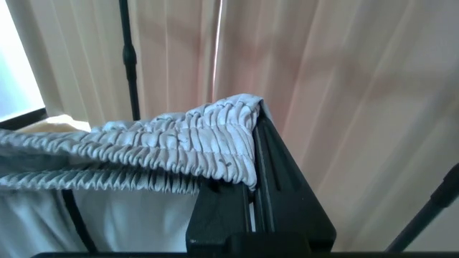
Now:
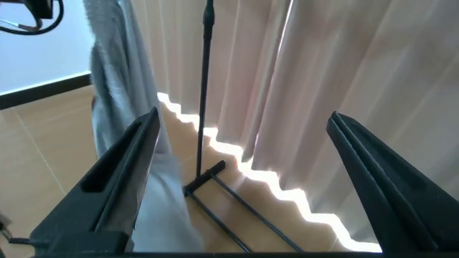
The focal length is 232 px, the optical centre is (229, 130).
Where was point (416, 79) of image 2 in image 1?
[345, 97]
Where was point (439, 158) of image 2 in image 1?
[377, 167]
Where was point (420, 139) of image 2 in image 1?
[359, 152]
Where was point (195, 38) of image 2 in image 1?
[125, 71]
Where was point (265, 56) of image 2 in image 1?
[201, 86]
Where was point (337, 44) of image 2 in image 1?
[269, 69]
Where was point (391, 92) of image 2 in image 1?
[327, 112]
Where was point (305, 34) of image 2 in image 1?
[237, 62]
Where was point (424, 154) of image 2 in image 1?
[365, 165]
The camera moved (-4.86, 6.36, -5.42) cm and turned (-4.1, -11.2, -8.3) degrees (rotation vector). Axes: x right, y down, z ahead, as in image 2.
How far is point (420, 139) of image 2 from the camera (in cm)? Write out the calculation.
Match in image 1: (359, 152)
Lens distortion: small
Corrected for the turn = (359, 152) rotated by (4.1, 11.2, 8.3) degrees = (421, 162)
Parallax in y = 162 - 139 = 23 px
Pixels from centre = 162 - 130 = 32 px
Depth = (focal length * move down - pixels from centre * move ahead) / parallax = (232 * 6.36 - 32 * (-5.42)) / 23 = (1475.52 - (-173.44)) / 23 = 1648.96 / 23 = 71.7 cm
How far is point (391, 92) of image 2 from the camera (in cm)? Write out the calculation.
Match in image 1: (327, 112)
Lens distortion: small
Corrected for the turn = (327, 112) rotated by (4.1, 11.2, 8.3) degrees = (390, 112)
Parallax in y = 112 - 92 = 20 px
Pixels from centre = 112 - 130 = -18 px
Depth = (focal length * move down - pixels from centre * move ahead) / parallax = (232 * 6.36 - (-18) * (-5.42)) / 20 = (1475.52 - 97.56) / 20 = 1377.96 / 20 = 68.9 cm
